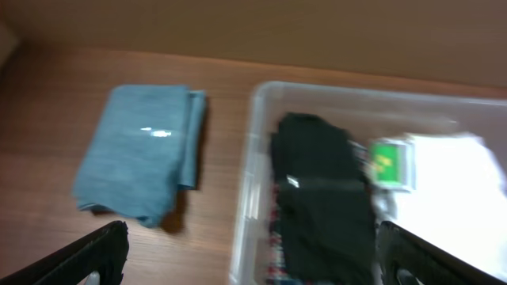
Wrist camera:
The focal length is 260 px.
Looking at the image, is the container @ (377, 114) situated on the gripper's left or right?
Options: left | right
right

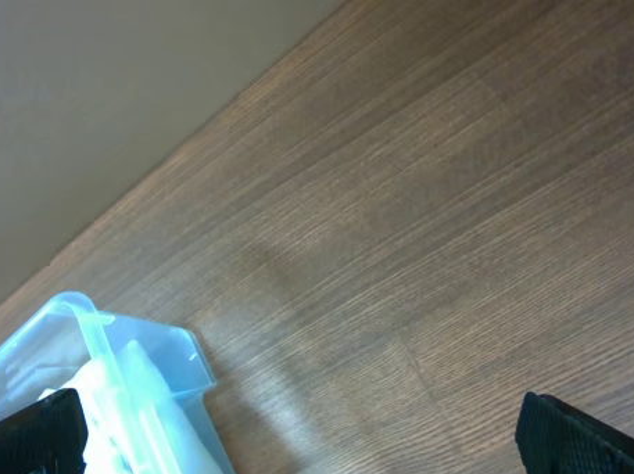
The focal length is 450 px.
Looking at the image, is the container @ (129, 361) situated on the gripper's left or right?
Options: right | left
left

